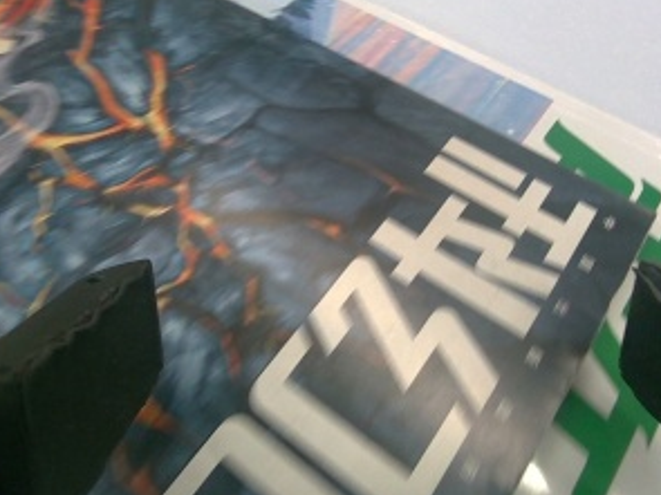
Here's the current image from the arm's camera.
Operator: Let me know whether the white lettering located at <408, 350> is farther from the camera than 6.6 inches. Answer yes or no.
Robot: No.
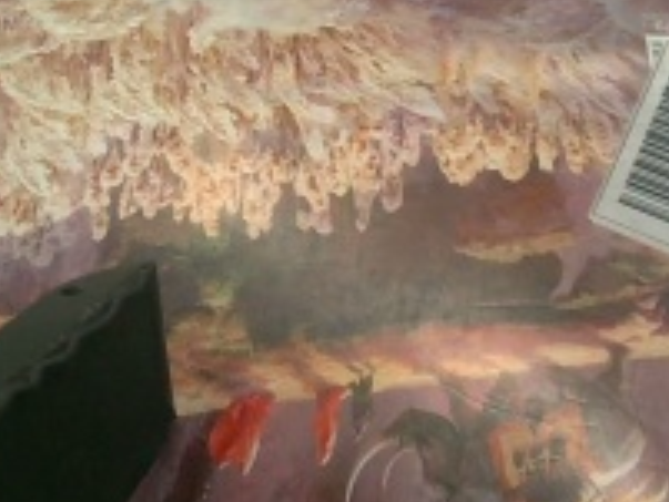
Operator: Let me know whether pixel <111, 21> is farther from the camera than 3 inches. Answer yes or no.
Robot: Yes.
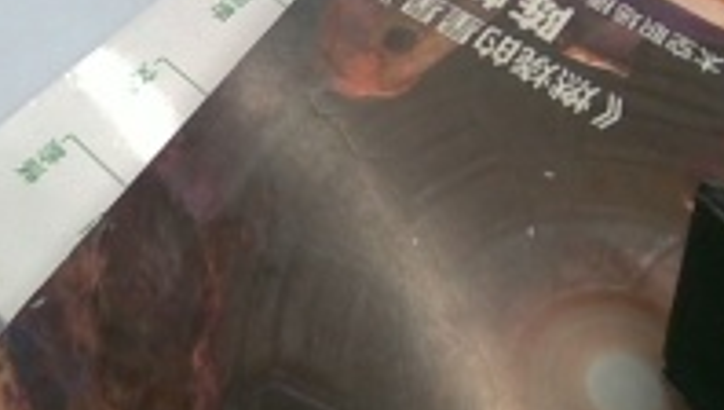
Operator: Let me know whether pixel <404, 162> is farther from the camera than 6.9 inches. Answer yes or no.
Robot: No.
